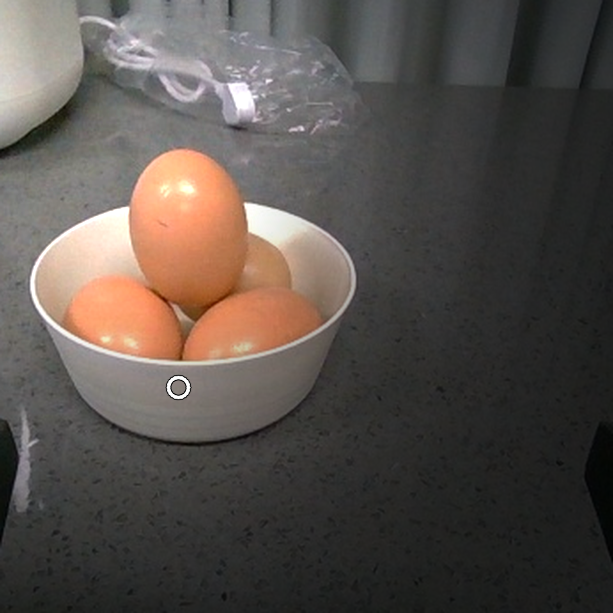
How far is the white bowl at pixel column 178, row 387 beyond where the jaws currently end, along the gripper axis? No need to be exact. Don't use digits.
ten centimetres
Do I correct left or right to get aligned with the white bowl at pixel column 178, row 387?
left
